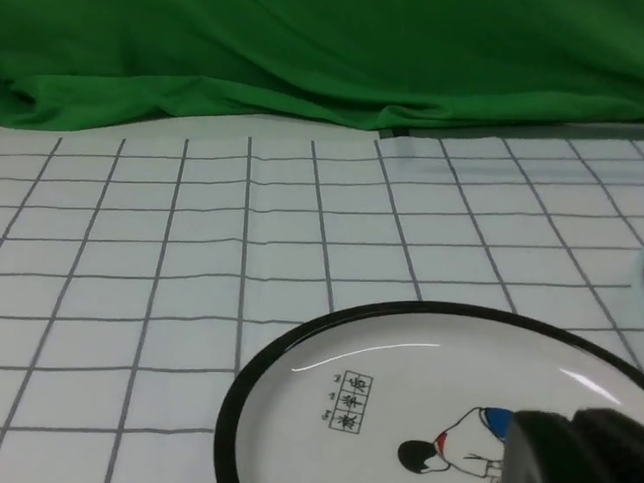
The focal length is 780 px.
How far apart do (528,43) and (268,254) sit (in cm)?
30.6

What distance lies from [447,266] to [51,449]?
0.238m

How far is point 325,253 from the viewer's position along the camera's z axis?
44.9 centimetres

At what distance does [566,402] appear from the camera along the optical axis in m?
0.337

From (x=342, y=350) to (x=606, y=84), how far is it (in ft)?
1.296

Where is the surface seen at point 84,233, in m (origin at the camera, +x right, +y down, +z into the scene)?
(-0.140, -0.005, 0.453)

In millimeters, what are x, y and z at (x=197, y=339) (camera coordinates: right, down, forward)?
(-60, 47, 370)

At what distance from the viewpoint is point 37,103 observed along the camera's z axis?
58.8 cm

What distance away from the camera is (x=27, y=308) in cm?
38.4

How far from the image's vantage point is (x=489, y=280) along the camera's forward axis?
43.4cm

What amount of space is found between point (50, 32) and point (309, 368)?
405mm

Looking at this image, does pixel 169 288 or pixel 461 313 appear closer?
pixel 461 313

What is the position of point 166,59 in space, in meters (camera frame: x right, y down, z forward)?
(-0.124, -0.146, 0.623)

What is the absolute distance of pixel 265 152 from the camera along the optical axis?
0.567 meters

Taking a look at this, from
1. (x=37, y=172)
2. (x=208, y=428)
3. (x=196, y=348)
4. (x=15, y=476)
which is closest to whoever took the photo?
(x=15, y=476)

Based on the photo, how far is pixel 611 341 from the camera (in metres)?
0.392

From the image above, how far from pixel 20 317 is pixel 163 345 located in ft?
0.249

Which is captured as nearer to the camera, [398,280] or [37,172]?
[398,280]

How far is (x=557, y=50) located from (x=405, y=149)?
0.495ft

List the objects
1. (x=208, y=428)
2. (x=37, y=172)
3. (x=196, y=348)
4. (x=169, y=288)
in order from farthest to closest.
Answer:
(x=37, y=172) > (x=169, y=288) > (x=196, y=348) > (x=208, y=428)

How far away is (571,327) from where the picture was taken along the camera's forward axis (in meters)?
0.400

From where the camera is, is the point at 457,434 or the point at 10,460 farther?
the point at 457,434

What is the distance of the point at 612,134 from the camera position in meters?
0.620
